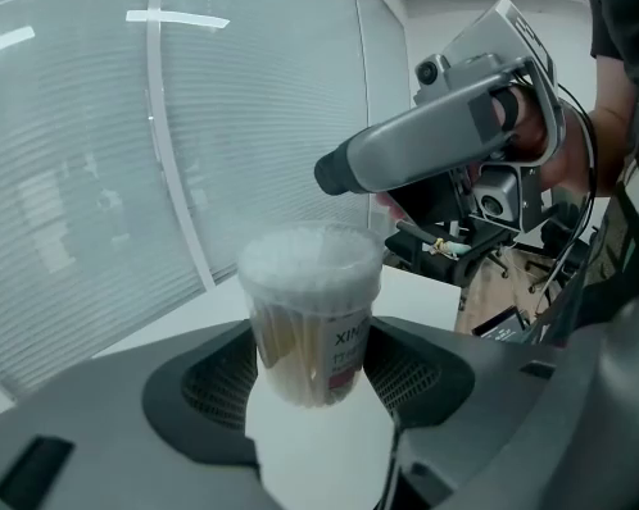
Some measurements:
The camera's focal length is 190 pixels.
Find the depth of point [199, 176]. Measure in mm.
427 millimetres
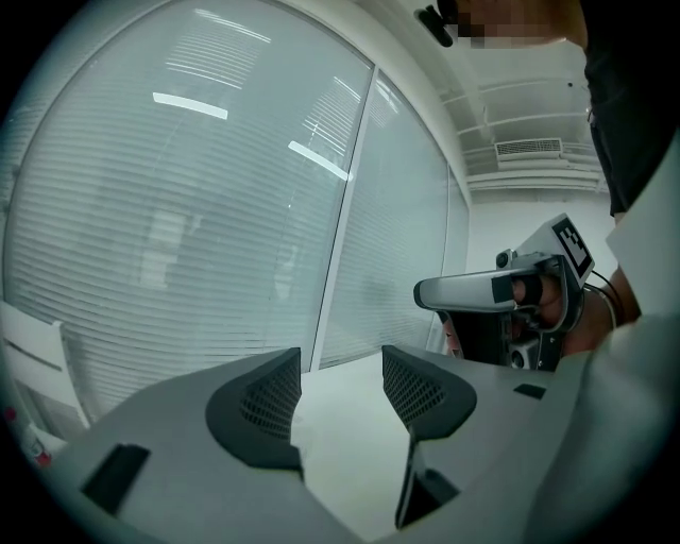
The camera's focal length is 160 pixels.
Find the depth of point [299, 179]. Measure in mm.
415 millimetres
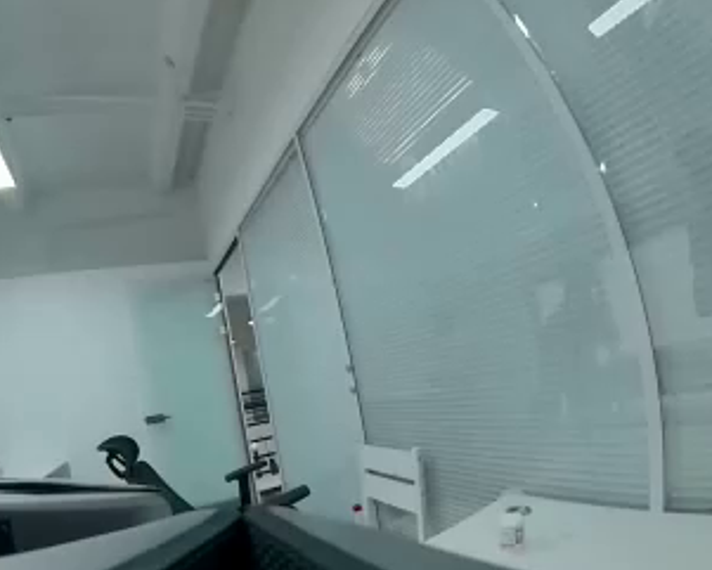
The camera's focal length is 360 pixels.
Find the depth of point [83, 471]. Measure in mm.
2102 millimetres
